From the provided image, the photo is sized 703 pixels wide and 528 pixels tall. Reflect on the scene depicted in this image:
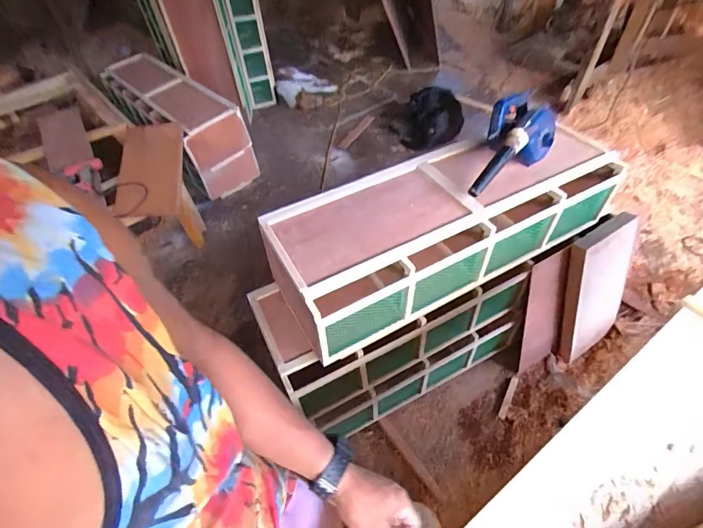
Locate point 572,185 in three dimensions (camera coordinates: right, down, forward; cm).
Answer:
(66.9, -23.8, 115.7)

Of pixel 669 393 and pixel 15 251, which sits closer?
pixel 15 251

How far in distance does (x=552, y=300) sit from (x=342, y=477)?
1.240m

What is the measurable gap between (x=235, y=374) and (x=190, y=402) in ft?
0.484

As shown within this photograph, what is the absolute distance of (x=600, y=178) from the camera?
1.206 metres

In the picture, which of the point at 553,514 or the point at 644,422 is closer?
the point at 553,514

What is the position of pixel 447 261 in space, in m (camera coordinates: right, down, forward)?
(0.250, -0.006, 0.995)

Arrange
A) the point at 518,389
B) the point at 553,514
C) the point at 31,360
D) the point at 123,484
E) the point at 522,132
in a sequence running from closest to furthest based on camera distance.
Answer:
the point at 31,360 → the point at 123,484 → the point at 553,514 → the point at 522,132 → the point at 518,389

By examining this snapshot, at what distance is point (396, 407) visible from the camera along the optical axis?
1467 mm

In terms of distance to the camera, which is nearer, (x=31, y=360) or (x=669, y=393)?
(x=31, y=360)

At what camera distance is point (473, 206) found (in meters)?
1.065

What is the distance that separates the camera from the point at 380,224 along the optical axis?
1022mm

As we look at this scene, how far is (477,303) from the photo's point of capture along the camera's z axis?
124.0 cm

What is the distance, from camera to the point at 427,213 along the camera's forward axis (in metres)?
1.026

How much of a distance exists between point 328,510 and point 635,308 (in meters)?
1.776

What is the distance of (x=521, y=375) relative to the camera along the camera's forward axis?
5.244ft

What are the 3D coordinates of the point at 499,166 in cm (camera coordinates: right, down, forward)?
(41.2, -27.1, 106.3)

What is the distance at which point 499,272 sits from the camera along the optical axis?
123.1 centimetres

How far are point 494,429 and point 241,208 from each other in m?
1.995

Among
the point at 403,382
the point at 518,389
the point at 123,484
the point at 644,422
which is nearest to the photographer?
the point at 123,484

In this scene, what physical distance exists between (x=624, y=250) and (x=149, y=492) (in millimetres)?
1620

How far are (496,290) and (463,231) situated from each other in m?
0.342

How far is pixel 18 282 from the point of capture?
0.187 m
